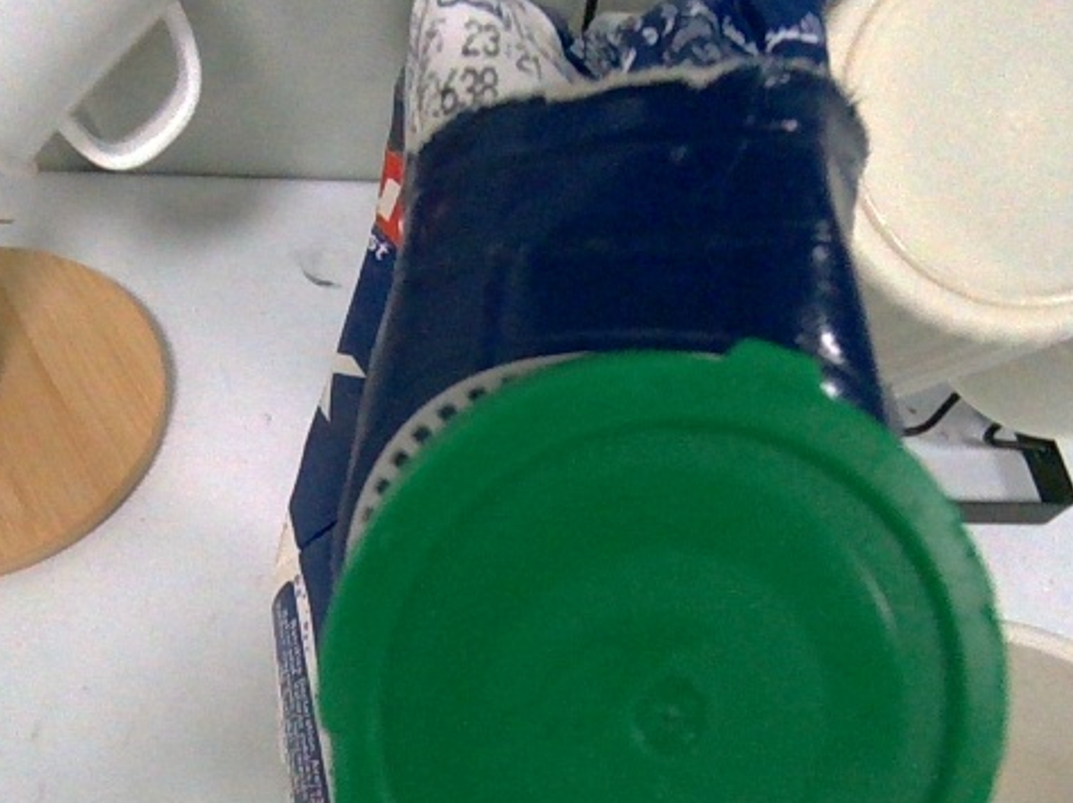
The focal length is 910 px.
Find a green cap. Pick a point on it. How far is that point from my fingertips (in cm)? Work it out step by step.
Where the fingertips would meet: at (518, 727), depth: about 10.2 cm
Green cap: at (662, 693), depth: about 5.8 cm
Ahead = object depth - fingertip depth = 5.8 - 10.2 = -4.4 cm
Right of the fingertips: about 0.5 cm
Down from the fingertips: about -1.1 cm
Straight-line distance = sqrt(ahead^2 + right^2 + down^2) = sqrt((-4.4)^2 + 0.5^2 + (-1.1)^2) = 4.6 cm
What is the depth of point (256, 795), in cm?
24.5
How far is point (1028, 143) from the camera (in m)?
0.15
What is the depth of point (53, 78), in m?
0.20
